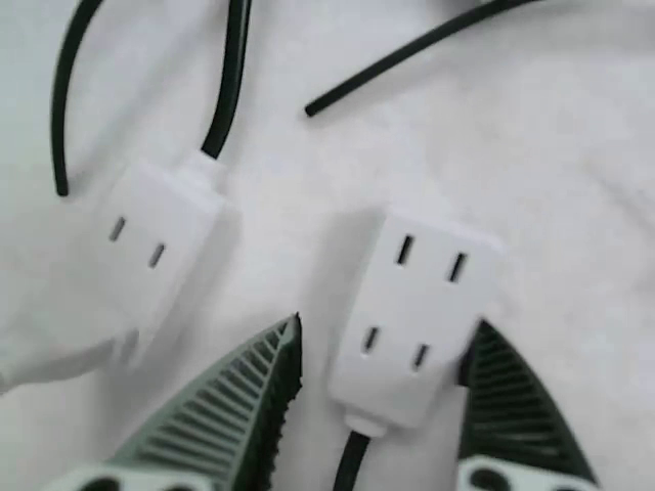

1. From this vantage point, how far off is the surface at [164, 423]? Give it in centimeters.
8.7
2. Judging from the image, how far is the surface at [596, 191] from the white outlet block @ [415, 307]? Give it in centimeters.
5.6
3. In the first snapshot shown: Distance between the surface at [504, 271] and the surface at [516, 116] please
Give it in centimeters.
4.1
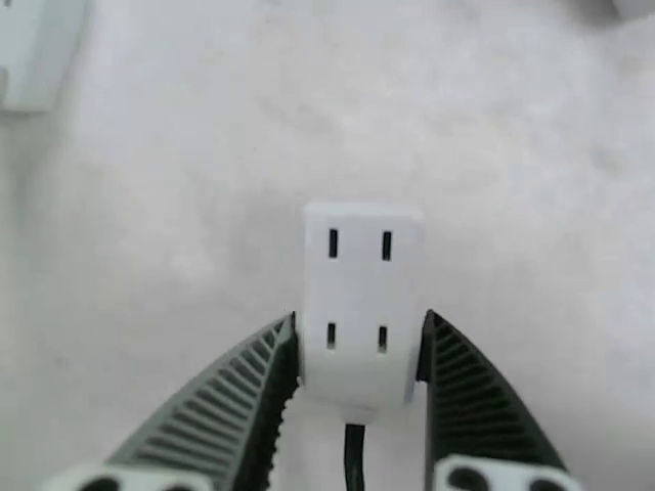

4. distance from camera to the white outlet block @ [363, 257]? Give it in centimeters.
10.4
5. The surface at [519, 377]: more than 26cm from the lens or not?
no
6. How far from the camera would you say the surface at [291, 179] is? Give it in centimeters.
16.0
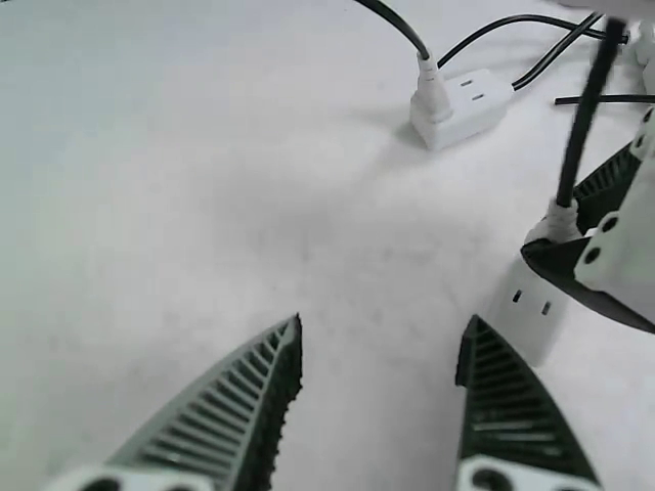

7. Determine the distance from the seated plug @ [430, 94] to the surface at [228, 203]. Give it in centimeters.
12.4
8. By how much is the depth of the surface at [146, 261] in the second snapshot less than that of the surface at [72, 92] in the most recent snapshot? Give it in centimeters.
15.3
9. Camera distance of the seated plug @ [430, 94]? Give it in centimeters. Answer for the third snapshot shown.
23.7
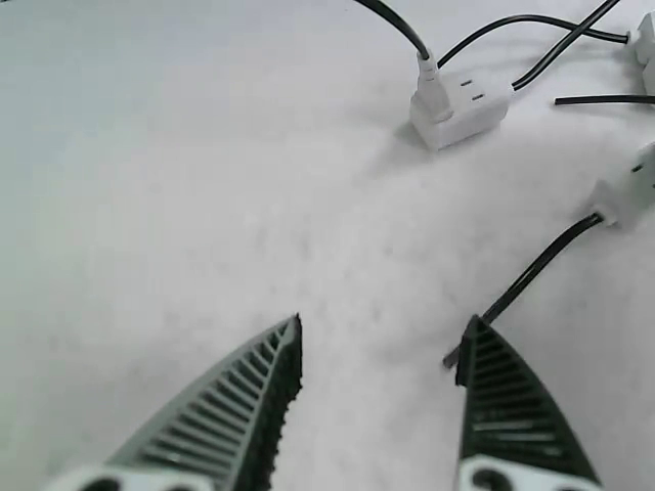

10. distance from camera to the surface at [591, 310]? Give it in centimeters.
20.9
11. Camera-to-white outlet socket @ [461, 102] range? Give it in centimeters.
24.9
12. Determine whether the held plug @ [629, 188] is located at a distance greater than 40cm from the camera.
no
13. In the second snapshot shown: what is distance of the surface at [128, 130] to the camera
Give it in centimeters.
16.2
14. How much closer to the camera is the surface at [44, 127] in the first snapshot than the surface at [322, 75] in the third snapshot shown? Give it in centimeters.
15.6
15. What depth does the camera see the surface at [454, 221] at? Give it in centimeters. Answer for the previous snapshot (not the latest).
23.9
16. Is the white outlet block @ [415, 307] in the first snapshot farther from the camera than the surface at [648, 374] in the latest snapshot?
no
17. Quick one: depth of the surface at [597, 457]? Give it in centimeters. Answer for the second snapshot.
17.3
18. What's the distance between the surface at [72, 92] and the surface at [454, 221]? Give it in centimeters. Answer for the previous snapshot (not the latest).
27.7
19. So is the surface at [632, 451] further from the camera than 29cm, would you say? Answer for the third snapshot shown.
no
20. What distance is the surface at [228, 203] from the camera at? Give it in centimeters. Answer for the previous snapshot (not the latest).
26.3
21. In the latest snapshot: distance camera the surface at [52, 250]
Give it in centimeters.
26.1
